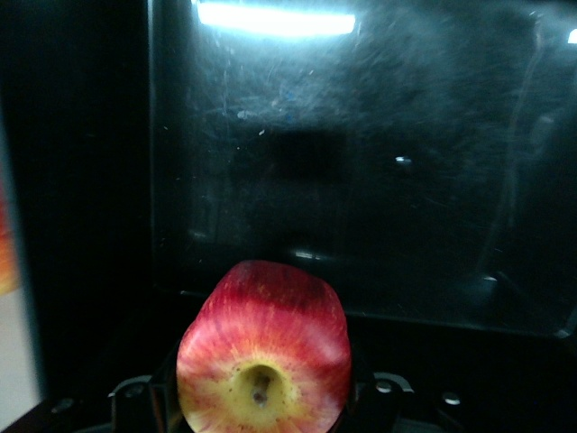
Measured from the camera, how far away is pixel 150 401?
108 mm

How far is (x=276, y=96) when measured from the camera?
0.199 meters

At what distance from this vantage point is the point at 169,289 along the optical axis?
0.247 metres

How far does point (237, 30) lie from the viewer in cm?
18.7

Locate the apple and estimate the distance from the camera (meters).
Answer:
(263,362), 0.118 meters

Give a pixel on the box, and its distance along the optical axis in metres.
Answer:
[361,180], 0.219 metres

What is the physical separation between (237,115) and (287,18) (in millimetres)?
58

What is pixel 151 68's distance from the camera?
0.195 metres

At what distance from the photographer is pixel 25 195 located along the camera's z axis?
0.125 metres

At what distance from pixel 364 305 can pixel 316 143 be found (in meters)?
0.120

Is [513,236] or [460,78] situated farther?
[513,236]

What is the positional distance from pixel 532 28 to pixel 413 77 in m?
0.065

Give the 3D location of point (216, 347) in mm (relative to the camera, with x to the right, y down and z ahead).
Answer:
(-25, 43, 117)

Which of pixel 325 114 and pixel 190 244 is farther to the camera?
pixel 190 244

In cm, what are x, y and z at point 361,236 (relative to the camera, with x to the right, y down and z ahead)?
(4.6, 1.1, 23.2)

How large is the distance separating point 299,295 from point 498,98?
167mm

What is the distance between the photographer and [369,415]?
0.094 meters

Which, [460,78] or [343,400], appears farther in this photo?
[460,78]

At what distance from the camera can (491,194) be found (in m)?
0.221
